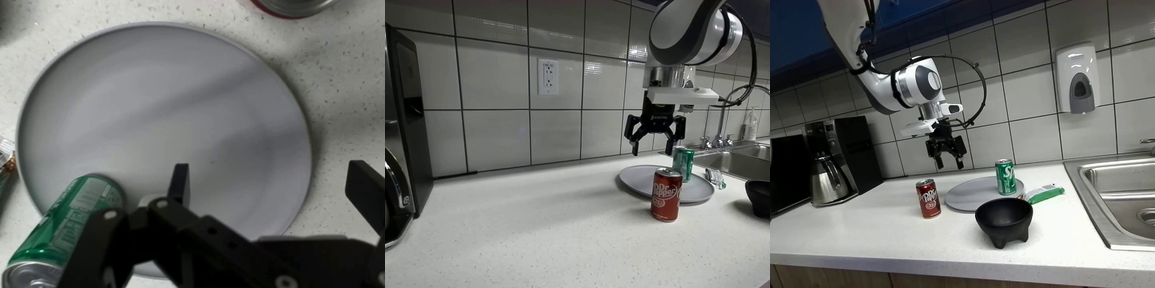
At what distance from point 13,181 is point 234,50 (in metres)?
0.248

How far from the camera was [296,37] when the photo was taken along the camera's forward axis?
0.228 m

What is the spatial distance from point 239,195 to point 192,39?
6.18 inches

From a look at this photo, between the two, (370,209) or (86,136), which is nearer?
(370,209)

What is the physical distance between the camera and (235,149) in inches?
10.69

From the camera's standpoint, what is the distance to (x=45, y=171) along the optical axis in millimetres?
287

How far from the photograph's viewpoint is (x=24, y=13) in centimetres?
23.5

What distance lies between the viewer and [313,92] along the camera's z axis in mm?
246

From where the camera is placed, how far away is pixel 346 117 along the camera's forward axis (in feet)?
0.832

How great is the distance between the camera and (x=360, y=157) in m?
0.270

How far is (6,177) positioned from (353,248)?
0.958 feet

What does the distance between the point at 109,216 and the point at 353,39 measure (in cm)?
22.6

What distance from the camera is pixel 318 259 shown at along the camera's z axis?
83 mm

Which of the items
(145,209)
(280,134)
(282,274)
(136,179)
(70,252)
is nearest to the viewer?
(282,274)

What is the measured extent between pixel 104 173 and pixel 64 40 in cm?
12.3

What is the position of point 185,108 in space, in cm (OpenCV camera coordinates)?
(-0.6, -3.2, 25.7)

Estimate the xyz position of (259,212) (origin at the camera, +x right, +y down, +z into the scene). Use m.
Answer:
(0.069, 0.071, 0.299)

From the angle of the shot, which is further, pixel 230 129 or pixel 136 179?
pixel 136 179

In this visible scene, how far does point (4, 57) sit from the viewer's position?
25.1 centimetres

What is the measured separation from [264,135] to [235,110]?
3.6cm

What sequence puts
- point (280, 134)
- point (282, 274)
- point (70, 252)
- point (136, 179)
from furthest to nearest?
point (136, 179) → point (280, 134) → point (70, 252) → point (282, 274)

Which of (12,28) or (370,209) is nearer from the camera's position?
(370,209)

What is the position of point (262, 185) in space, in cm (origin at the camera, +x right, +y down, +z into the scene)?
(6.9, 4.1, 28.6)
